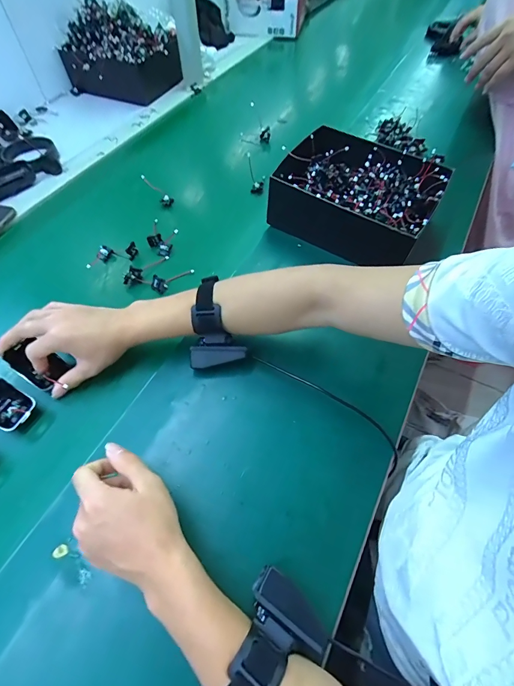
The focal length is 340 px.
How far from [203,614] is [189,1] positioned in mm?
1123

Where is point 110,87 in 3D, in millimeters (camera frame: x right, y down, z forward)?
(-354, -619, 830)

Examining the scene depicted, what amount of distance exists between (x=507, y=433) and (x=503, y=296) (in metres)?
0.104

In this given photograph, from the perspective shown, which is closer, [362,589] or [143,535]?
[143,535]

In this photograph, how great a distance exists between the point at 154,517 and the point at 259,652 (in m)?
0.127

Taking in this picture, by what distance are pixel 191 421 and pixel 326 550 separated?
0.652 feet

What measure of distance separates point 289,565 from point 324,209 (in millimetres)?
452

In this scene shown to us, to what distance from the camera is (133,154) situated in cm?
97.8

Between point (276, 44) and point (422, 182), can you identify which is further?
point (276, 44)

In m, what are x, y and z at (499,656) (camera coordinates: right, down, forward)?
(0.192, 0.248, 0.271)

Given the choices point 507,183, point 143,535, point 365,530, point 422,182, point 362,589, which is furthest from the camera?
point 507,183

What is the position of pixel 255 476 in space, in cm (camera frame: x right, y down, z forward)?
(-0.2, 14.8, 37.9)

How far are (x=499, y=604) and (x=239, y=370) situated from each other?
326mm

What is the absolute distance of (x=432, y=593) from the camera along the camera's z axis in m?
0.345

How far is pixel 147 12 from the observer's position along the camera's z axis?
0.833 m

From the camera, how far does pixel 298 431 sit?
15.91 inches

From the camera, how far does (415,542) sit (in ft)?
1.224

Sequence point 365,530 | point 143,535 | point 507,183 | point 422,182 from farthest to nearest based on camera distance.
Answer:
point 507,183
point 422,182
point 365,530
point 143,535

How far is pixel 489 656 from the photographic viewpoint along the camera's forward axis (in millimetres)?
277

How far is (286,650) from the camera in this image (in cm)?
27.5

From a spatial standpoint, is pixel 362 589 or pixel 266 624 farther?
pixel 362 589

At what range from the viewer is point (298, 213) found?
534mm

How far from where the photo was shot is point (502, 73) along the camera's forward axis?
600 mm
